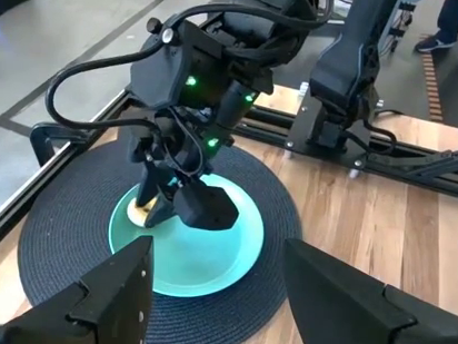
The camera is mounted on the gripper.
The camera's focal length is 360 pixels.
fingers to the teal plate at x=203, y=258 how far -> 36.7 cm
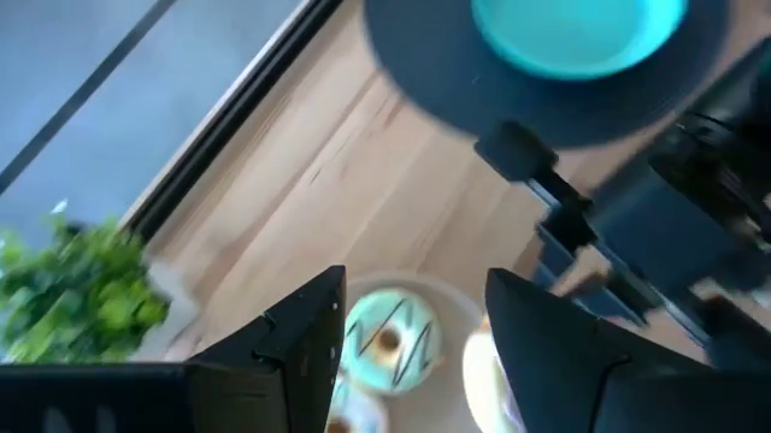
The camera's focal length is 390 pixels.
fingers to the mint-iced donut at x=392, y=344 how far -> 23.0 cm
